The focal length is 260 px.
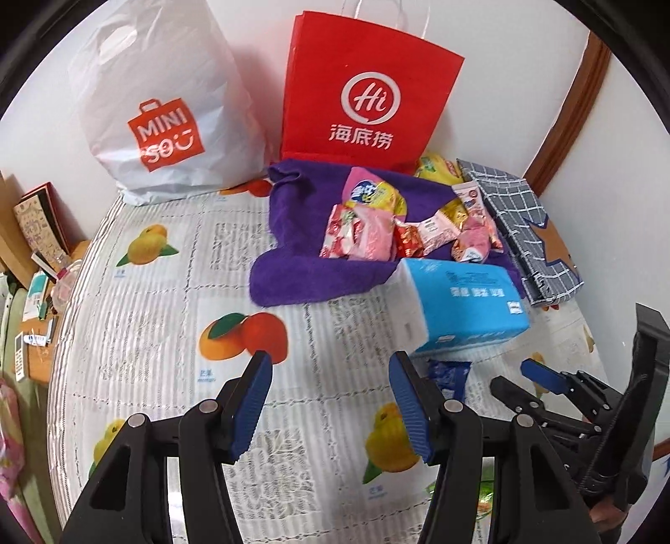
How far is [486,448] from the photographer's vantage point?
6.1 cm

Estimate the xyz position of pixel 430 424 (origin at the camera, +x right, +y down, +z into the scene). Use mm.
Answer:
(32, 42, 69)

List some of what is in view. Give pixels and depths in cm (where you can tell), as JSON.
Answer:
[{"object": "fruit-print tablecloth", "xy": [138, 301], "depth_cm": 21.5}, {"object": "white wall", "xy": [260, 37]}]

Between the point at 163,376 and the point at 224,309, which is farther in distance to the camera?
the point at 224,309

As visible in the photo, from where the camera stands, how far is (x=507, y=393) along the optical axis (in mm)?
153

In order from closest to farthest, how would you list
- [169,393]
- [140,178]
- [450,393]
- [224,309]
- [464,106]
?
[169,393]
[450,393]
[224,309]
[140,178]
[464,106]

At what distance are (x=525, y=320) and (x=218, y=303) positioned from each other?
1.079 ft

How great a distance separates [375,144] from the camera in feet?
1.125

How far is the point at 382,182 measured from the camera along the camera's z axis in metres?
0.293

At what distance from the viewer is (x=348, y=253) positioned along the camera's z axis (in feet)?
0.907

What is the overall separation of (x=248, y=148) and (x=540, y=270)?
493 millimetres

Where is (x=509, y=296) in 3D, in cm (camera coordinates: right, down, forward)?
(20.0, 0.7, 23.5)

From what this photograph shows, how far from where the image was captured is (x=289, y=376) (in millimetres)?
210

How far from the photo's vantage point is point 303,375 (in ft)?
0.699

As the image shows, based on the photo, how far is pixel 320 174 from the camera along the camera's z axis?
365mm

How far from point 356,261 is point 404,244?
7.0cm

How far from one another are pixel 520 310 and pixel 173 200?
0.474 meters

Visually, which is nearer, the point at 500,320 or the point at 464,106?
the point at 500,320
